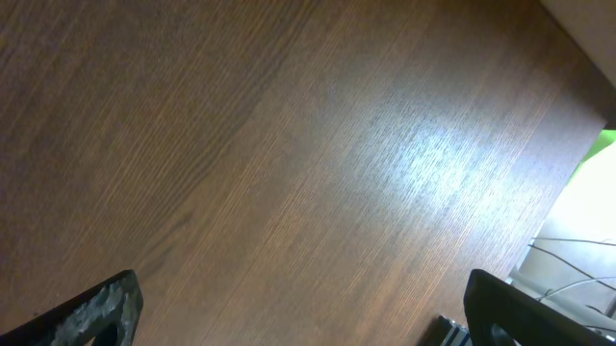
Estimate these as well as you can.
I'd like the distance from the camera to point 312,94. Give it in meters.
0.291
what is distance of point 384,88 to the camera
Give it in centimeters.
30.8
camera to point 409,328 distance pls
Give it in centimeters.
37.0
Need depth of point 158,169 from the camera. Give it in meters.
0.270
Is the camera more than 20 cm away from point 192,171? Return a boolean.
true
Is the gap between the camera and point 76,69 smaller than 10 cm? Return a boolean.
false
